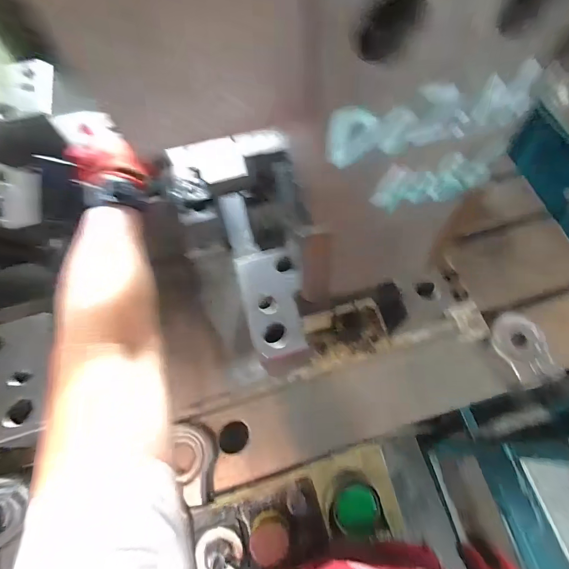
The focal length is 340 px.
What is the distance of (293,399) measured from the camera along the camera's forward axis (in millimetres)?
563

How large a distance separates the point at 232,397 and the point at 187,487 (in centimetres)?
13.7

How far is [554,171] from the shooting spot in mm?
1392

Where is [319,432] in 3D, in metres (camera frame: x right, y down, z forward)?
(0.062, 0.248, 0.566)

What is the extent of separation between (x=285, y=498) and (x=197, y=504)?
0.414 feet

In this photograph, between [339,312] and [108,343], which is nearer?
[108,343]

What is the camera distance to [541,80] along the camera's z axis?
4.860ft

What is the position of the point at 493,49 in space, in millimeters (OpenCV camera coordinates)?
(73, -81, 110)

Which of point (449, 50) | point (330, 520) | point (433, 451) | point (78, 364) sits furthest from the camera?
point (433, 451)

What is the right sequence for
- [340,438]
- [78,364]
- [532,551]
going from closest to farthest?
[78,364]
[340,438]
[532,551]

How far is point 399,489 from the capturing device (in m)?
1.087

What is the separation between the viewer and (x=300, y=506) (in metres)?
0.515

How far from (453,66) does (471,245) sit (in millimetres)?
604

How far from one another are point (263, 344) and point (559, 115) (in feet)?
6.229

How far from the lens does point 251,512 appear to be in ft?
1.693

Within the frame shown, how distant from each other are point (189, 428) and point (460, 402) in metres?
0.525

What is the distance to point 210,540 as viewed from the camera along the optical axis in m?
0.509

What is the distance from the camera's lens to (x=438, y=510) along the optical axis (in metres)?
1.011

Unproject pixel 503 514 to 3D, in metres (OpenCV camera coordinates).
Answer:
(0.544, 0.571, 0.782)

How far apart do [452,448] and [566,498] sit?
0.481 meters

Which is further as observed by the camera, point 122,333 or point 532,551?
point 532,551

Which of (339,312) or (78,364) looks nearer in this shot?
(78,364)

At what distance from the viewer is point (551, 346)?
0.657 m
